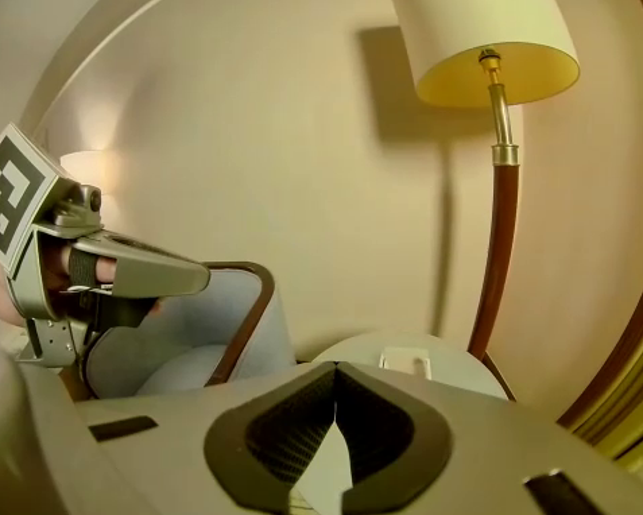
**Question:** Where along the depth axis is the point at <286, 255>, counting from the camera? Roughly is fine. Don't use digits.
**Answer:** Eighty-three centimetres

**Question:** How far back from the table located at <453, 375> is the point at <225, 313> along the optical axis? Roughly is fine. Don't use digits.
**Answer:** Forty-one centimetres

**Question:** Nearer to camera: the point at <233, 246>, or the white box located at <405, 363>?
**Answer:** The white box located at <405, 363>

